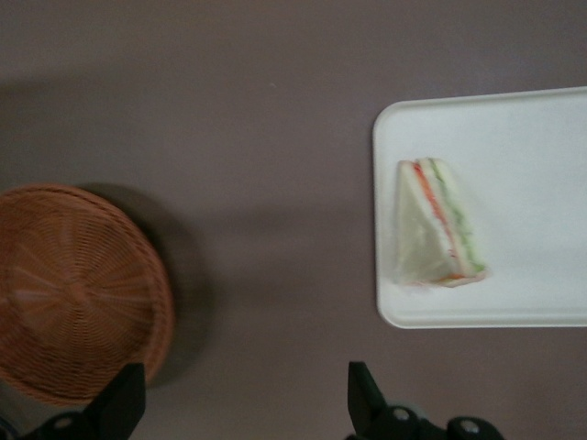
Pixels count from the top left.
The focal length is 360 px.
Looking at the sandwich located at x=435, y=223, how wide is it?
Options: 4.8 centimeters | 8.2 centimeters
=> 8.2 centimeters
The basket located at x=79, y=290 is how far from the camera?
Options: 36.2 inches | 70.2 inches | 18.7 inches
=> 18.7 inches
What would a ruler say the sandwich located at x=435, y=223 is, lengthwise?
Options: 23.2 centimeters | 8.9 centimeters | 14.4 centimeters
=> 14.4 centimeters
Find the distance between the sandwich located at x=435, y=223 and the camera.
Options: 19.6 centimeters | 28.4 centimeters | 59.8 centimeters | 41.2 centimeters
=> 41.2 centimeters
